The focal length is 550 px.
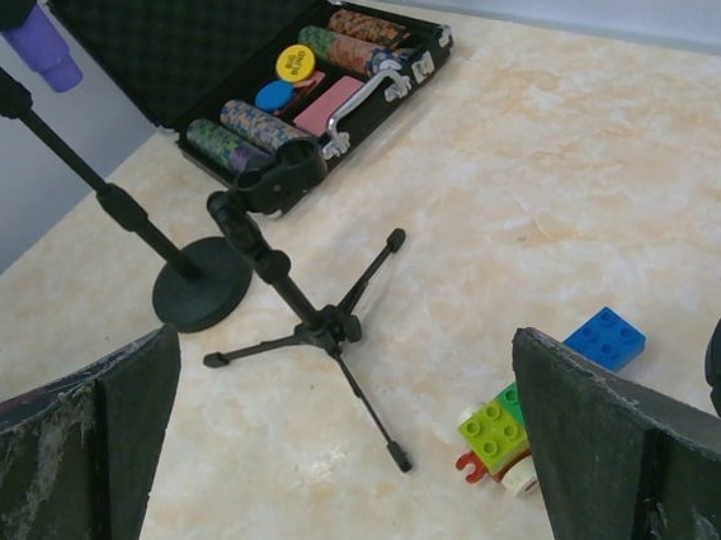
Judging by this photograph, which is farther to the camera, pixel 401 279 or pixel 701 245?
pixel 401 279

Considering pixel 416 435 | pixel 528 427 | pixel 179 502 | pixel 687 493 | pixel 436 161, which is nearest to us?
pixel 687 493

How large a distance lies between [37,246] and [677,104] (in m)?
0.750

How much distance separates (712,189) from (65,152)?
0.505 meters

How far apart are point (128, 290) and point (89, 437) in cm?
54.4

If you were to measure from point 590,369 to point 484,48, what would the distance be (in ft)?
1.971

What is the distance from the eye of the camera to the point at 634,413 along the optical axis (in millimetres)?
88

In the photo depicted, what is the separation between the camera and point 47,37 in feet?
1.215

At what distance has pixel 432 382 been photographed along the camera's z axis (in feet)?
1.388

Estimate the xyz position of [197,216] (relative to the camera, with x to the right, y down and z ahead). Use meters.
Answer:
(-0.189, -0.063, 0.635)

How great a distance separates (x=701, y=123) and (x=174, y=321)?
0.514 m

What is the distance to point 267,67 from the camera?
2.306 feet

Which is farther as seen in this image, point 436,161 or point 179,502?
point 436,161

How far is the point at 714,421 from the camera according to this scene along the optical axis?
0.281 ft

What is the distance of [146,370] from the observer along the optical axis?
0.124m

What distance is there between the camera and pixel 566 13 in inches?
24.61

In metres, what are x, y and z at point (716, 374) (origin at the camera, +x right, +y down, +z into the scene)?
(0.127, 0.037, 0.194)

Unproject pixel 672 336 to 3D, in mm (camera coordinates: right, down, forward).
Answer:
(217, 46, 381)

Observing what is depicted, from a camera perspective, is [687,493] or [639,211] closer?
[687,493]

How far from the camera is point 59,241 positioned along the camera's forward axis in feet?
2.302

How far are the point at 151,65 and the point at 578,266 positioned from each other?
54.1cm

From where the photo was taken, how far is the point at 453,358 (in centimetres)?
42.8

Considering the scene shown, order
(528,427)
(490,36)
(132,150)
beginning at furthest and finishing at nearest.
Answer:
(132,150) > (490,36) > (528,427)
